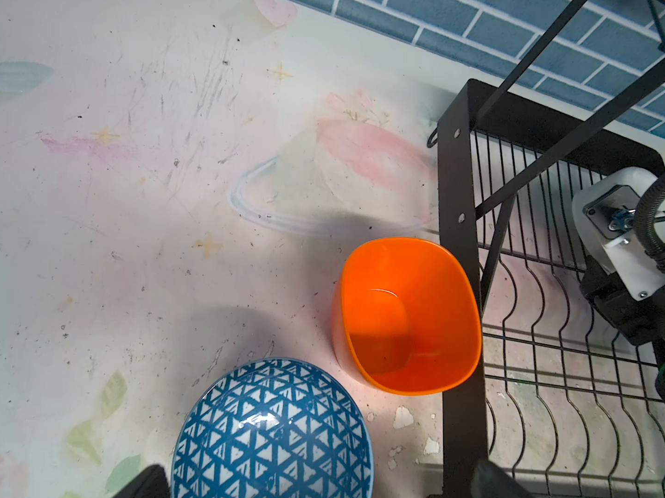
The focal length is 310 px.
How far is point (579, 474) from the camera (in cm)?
30.6
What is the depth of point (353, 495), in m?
0.191
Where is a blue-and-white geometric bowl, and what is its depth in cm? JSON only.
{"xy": [271, 466], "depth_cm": 22.5}
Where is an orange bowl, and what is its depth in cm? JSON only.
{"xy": [405, 308], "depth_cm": 31.6}
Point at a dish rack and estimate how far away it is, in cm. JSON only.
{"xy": [559, 410], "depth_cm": 32.0}
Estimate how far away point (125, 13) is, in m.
0.331
